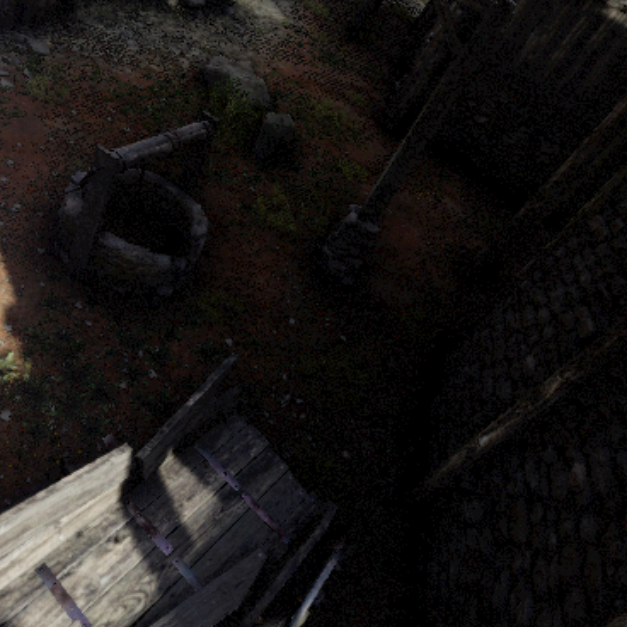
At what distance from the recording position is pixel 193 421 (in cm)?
529

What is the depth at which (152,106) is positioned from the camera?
33.1 feet

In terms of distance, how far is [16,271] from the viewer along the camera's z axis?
667 centimetres

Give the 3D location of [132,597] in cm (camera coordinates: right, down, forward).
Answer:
(-142, 216, 440)

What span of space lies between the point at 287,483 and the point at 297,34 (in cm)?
1399

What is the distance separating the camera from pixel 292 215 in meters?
9.47

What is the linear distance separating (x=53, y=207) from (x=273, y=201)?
378cm

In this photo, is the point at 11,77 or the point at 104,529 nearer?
the point at 104,529

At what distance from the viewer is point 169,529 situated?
490 cm

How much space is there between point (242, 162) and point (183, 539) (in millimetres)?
7334

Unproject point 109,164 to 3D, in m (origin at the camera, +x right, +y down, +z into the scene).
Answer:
(-2.28, -1.68, 5.81)

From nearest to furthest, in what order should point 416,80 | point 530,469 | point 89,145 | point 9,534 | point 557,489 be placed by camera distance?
point 9,534
point 557,489
point 530,469
point 89,145
point 416,80

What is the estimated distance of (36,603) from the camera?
4100mm

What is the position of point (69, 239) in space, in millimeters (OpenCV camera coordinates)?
(-3196, -990, 6858)

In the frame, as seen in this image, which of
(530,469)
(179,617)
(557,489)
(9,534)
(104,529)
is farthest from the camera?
(530,469)

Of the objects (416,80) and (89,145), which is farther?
(416,80)

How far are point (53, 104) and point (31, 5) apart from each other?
305 cm

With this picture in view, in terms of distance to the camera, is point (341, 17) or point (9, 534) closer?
point (9, 534)

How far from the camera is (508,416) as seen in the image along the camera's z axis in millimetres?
6186

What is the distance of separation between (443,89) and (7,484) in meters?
6.88

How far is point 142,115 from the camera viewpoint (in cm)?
990

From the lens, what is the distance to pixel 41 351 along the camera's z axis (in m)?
6.16

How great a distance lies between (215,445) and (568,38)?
12.4 m
